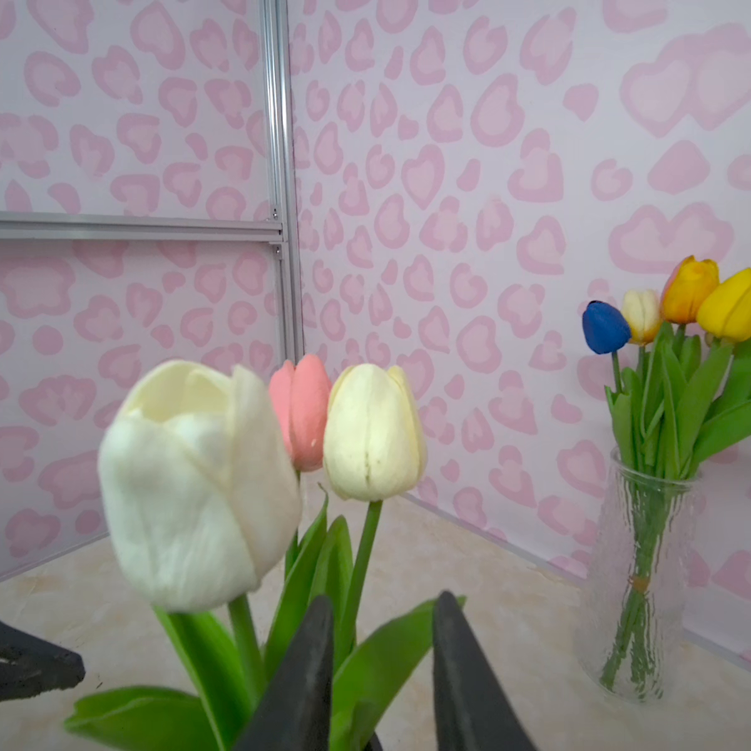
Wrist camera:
the cream-headed tulip at pixel column 373, row 426 width: 32 millimeters
proximity winner the stem at pixel column 240, row 608 vs the yellow tulip at pixel column 731, row 308: the stem
depth reading for the cream-headed tulip at pixel column 373, row 426: 135 millimeters
